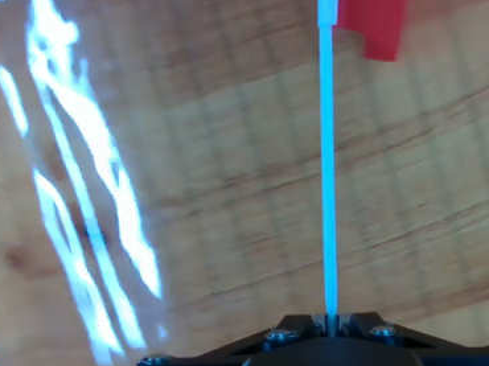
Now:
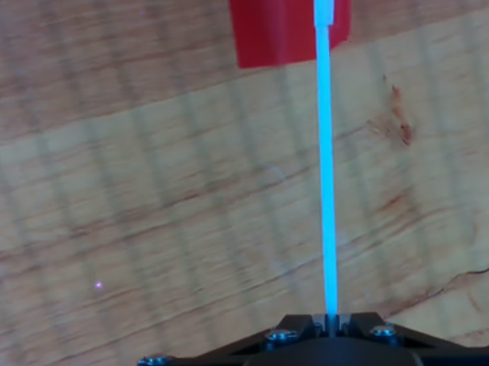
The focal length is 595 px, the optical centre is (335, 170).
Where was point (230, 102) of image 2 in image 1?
[357, 65]
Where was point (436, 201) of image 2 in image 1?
out of view
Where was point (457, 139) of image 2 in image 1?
out of view
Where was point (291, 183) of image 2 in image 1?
[412, 144]
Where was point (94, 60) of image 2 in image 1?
[244, 31]
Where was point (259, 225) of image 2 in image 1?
[381, 184]
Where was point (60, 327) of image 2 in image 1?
[211, 267]
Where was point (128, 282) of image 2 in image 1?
[266, 231]
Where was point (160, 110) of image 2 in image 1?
[296, 74]
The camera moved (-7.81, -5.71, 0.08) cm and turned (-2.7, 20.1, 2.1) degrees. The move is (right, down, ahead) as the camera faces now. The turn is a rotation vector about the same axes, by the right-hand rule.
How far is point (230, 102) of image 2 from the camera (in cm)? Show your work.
In image 1: (357, 65)
Lens distortion: small
Without the rotation = (357, 65) rotated by (2.7, -20.1, -2.1) degrees = (136, 32)
Shift in x = 136 - 230 = -94 px
Pixels from centre = 136 - 335 = -199 px
Depth = (focal length · move right - pixels from centre · move ahead) / shift = (595 · (-7.81) - (-199) · 0.08) / (-94) = (-4646.95 - (-15.92)) / (-94) = -4631.03 / (-94) = 49.3 cm
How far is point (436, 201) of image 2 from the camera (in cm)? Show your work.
In image 1: out of view, so can't triangulate
Depth ≈ 51.5 cm
